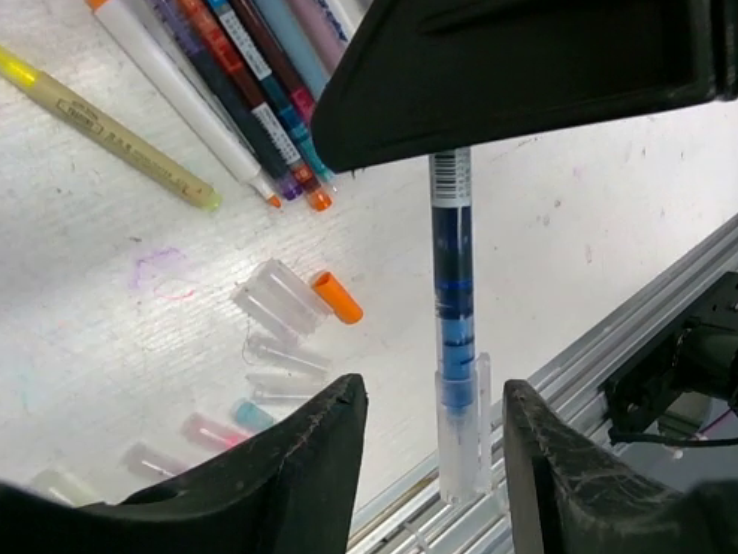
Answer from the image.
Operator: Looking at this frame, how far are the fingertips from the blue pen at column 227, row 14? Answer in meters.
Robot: It's 0.210 meters.
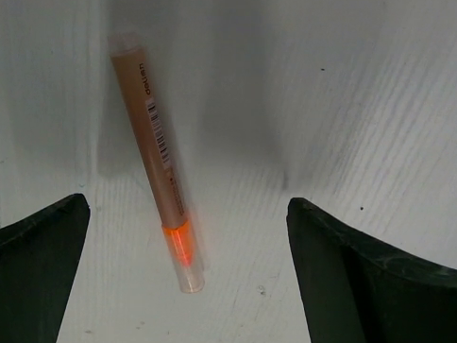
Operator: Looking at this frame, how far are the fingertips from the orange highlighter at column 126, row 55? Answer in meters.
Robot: It's 0.061 meters.
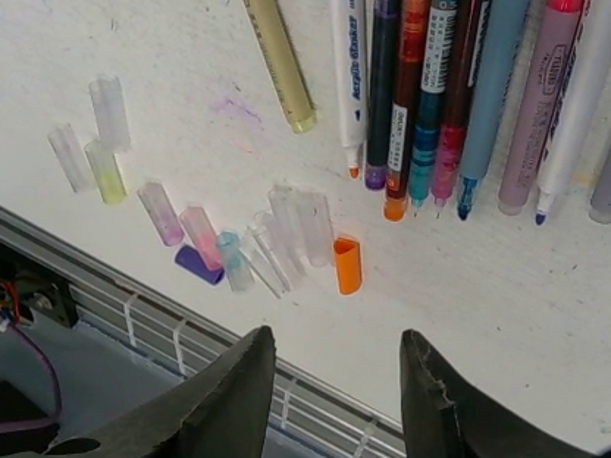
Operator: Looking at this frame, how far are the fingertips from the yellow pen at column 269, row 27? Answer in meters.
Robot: It's 0.135 meters.
